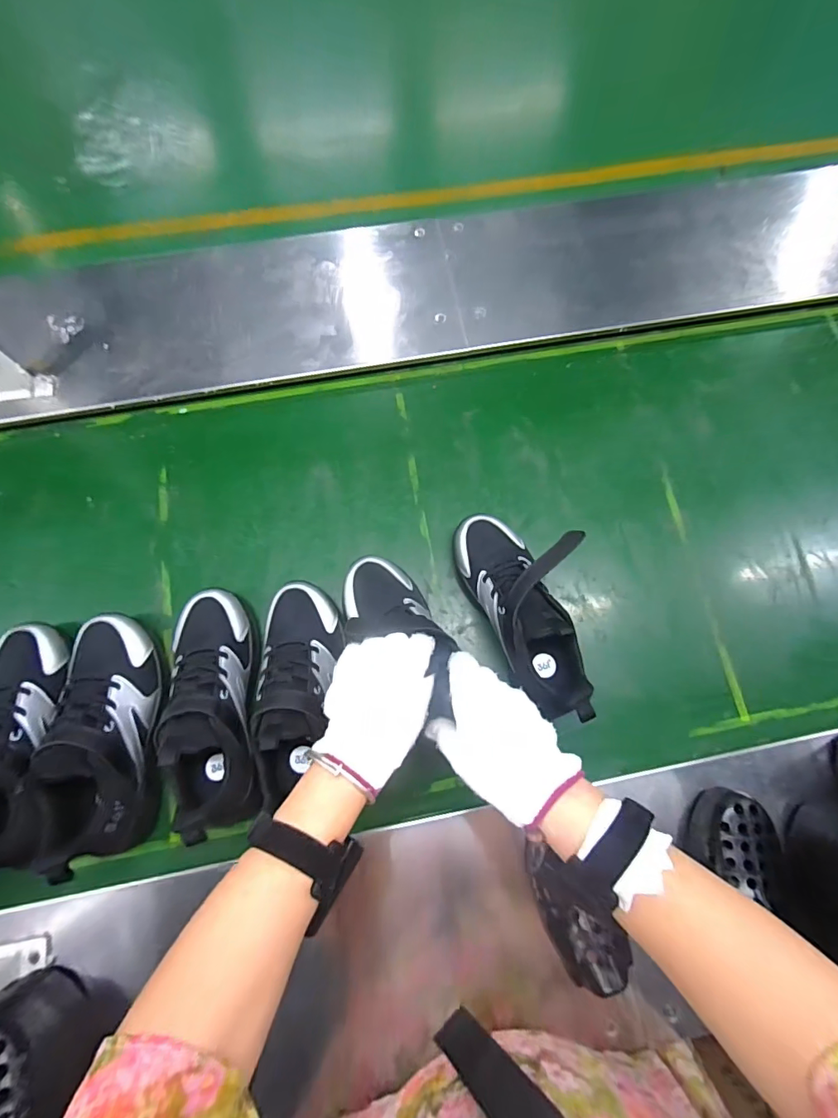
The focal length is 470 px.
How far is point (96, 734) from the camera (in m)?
0.45
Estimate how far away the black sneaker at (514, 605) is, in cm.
51.3
